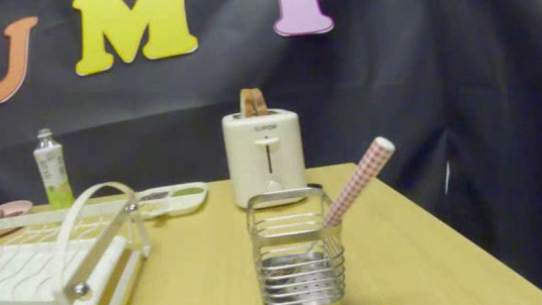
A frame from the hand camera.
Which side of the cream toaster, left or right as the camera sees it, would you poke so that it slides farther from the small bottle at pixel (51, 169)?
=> left
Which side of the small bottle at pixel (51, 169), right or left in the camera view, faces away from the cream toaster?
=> left
